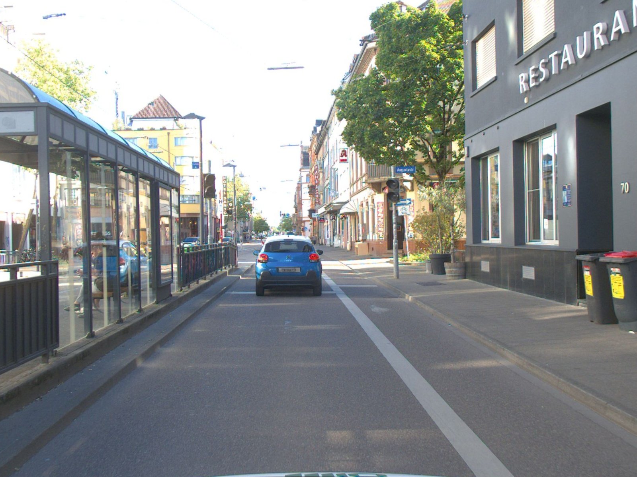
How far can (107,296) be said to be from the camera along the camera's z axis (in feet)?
30.1

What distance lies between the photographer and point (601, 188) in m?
12.0

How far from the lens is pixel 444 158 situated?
36.0m

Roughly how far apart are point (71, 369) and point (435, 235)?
725 inches

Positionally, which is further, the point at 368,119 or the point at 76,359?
the point at 368,119

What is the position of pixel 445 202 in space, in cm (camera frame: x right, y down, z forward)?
(378, -102, 1926)

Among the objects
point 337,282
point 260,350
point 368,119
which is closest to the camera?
point 260,350

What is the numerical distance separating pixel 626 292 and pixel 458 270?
10.0 metres

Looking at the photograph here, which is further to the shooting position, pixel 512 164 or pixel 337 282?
pixel 337 282

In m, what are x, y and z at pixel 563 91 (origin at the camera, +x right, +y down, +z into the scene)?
(4.74, -2.71, 12.54)

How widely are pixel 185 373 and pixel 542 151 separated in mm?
10174

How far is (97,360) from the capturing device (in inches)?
287

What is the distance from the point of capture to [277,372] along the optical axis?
7.22m

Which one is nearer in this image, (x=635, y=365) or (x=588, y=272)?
(x=635, y=365)

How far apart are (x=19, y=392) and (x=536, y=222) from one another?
12.5 m

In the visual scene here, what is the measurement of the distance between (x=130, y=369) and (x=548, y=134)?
34.3 feet

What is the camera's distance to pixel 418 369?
7345 millimetres

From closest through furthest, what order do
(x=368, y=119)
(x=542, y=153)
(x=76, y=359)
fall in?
(x=76, y=359) → (x=542, y=153) → (x=368, y=119)

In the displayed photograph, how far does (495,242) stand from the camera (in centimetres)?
1670

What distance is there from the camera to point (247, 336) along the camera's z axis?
9.70 meters

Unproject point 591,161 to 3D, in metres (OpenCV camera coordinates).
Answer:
(5.03, -1.35, 11.96)

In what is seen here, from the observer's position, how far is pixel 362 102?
30.9 metres

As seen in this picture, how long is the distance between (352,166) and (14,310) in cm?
4601
